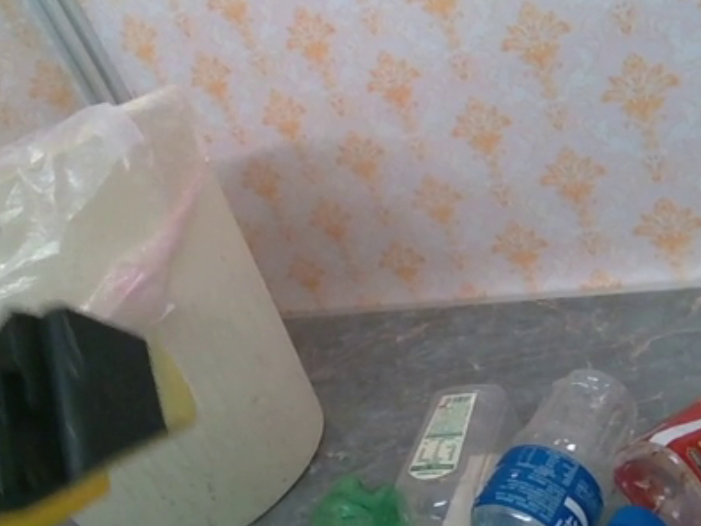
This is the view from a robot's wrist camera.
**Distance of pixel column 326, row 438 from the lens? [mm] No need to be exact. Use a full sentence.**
The camera sees pixel column 326, row 438 at a depth of 583 millimetres.

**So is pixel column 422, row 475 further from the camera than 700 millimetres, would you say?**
No

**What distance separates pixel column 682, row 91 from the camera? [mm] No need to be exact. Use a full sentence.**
The distance between the lens and pixel column 682, row 91 is 529 millimetres.

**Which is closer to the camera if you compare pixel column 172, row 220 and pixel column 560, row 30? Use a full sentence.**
Depth-wise, of pixel column 172, row 220 and pixel column 560, row 30, the nearer is pixel column 172, row 220.

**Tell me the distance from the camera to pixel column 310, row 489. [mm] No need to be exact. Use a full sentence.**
The image puts pixel column 310, row 489 at a depth of 529 millimetres.

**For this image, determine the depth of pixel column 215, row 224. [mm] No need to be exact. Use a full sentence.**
The range from the camera to pixel column 215, row 224 is 500 millimetres.

